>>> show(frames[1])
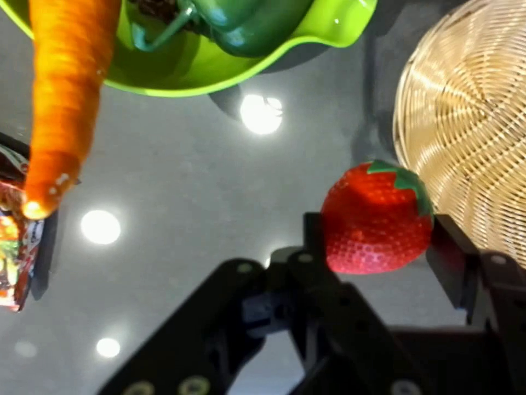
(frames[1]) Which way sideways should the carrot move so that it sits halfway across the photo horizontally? Right
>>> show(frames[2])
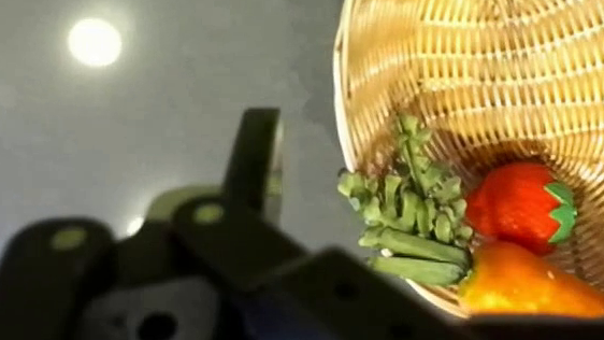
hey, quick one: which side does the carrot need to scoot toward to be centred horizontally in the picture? Left
